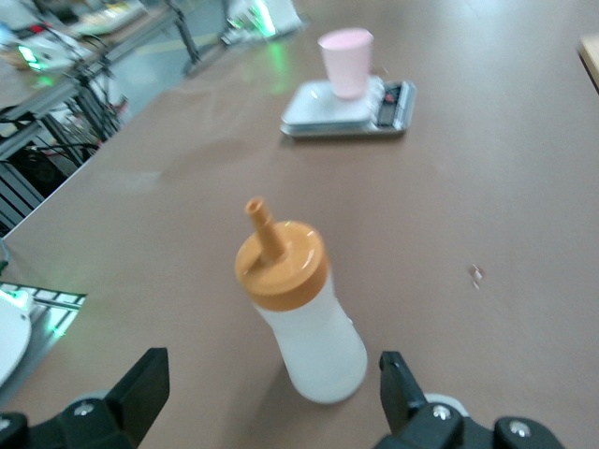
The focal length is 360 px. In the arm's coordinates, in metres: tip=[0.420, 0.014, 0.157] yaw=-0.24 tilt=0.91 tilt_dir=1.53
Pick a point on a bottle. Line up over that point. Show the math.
Bottle: at (282, 264)
Where the gripper would land: (340, 444)
Offset right in the image ≈ 0.001 m
Offset up in the image ≈ 0.053 m
Image right, in the arm's axes = (cos(yaw), sin(yaw)) = (cos(-0.24), sin(-0.24)) = (0.971, -0.238)
Image up, in the arm's axes = (-sin(yaw), cos(yaw)) = (0.238, 0.971)
Move = offset right * image right + offset up * image up = 0.001 * (0.971, -0.238) + 0.053 * (0.238, 0.971) = (0.014, 0.051) m
Target = tip + move = (0.420, 0.014) + (0.014, 0.051) = (0.434, 0.065) m
Distance to move = sqrt(0.014^2 + 0.051^2) = 0.053 m
Lined up before moving (within 0.02 m)? 0.053 >= 0.02, so no
